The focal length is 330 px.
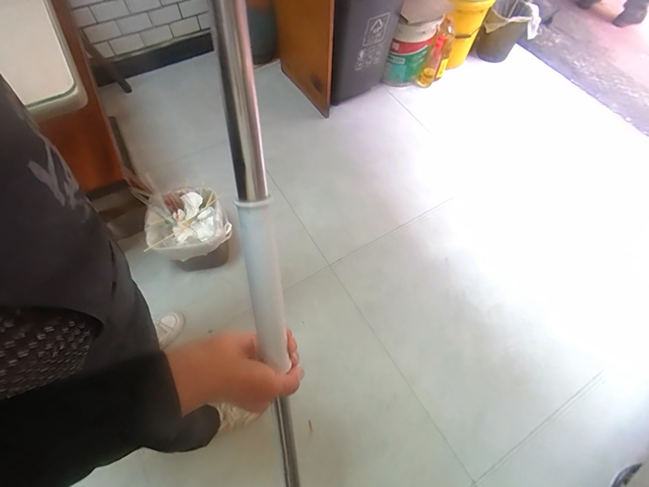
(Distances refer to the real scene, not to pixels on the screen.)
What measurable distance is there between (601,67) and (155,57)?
248.6cm

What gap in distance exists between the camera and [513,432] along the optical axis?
1.02 m

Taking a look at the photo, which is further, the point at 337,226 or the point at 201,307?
the point at 337,226

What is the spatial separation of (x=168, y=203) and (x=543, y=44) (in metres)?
2.33

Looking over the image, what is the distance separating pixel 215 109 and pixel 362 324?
1400mm

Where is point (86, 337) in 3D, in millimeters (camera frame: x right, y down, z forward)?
(-166, 65, 228)

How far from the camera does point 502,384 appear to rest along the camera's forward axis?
3.548 ft

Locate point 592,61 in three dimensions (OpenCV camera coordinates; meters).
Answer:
(1.566, -1.061, 1.905)

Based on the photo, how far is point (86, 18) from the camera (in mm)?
1461

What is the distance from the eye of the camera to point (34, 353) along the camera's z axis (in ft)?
0.60

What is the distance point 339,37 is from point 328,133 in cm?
40.5

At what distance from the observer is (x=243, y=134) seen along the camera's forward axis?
0.818 ft

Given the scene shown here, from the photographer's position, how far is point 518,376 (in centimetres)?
109.8

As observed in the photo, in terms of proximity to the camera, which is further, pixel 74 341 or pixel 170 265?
pixel 170 265

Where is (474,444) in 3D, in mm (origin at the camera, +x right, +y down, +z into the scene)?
(458, 611, 993)

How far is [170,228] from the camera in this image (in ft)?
3.64

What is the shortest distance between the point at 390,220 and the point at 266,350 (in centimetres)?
115.5

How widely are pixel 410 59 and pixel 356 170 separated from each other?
656 millimetres

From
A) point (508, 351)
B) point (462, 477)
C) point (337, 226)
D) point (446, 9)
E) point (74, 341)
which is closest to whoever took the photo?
point (74, 341)

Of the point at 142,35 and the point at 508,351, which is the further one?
the point at 142,35

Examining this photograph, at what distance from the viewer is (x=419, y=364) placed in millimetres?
1099

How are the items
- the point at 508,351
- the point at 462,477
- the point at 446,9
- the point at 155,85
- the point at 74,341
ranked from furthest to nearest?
the point at 155,85 → the point at 446,9 → the point at 508,351 → the point at 462,477 → the point at 74,341

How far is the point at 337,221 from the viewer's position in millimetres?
1379
